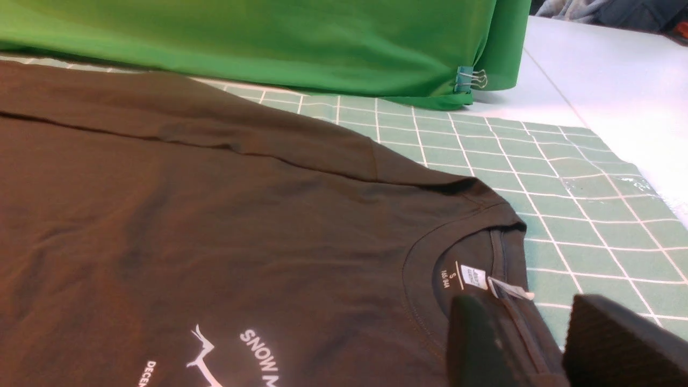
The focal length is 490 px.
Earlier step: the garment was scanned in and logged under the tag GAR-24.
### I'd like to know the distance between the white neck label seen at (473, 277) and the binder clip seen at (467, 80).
around 34.3 centimetres

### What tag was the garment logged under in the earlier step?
GAR-24

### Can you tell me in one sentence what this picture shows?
A dark brown T-shirt with white printing lies on a green surface with a white grid, with green fabric behind it and dark gripper fingers at the lower right.

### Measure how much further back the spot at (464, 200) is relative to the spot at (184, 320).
around 15.9 centimetres

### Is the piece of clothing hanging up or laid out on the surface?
Laid out on the surface

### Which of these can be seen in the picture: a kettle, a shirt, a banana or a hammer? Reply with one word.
Shirt

